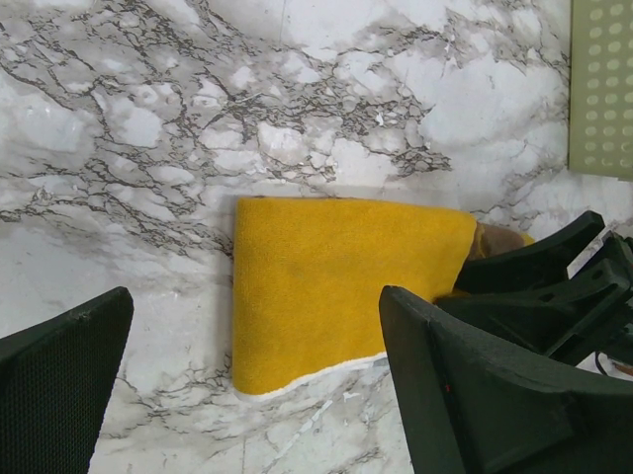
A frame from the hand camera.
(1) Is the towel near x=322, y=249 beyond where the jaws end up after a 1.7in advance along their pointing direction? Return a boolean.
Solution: true
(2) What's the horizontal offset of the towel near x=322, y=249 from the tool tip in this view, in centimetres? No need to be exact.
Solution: My estimate is 4cm to the right.
